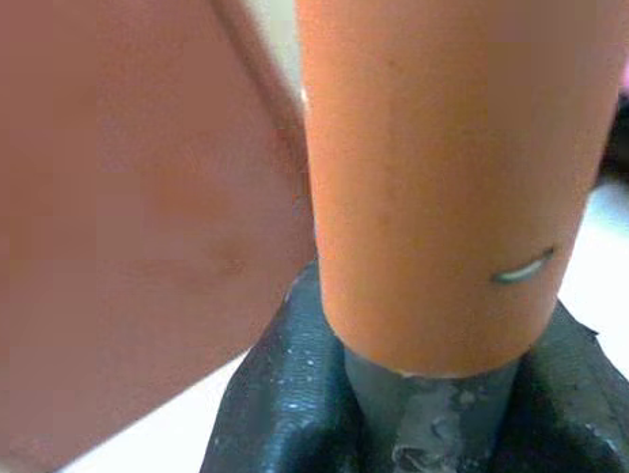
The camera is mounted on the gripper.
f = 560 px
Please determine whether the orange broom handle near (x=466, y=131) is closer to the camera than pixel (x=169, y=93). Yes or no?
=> Yes
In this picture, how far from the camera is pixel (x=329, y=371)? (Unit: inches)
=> 2.5
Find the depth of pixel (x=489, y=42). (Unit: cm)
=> 4.4
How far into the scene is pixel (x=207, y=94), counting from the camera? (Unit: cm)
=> 88.5
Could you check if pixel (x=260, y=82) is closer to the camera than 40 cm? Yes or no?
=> No
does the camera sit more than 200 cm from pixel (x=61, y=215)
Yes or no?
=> No
